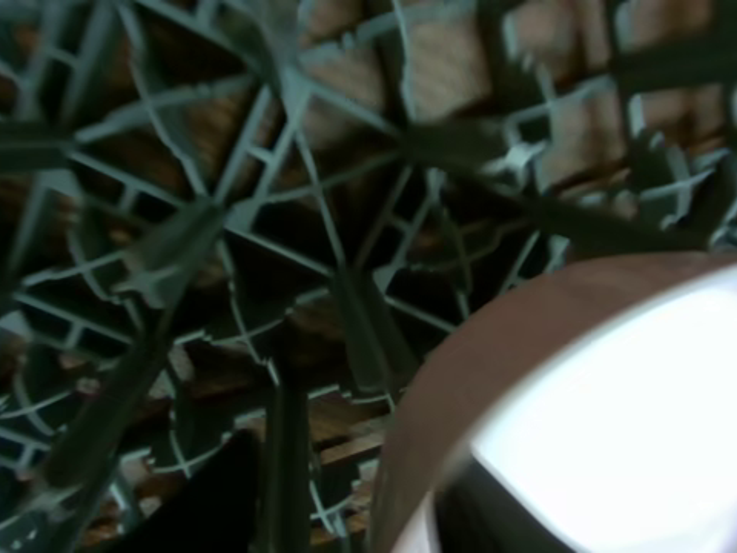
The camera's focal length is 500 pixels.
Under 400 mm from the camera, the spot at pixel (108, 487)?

yes

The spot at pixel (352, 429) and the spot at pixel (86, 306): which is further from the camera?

spot at pixel (352, 429)

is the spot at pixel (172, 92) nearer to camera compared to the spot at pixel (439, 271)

yes

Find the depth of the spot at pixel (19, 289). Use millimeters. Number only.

156

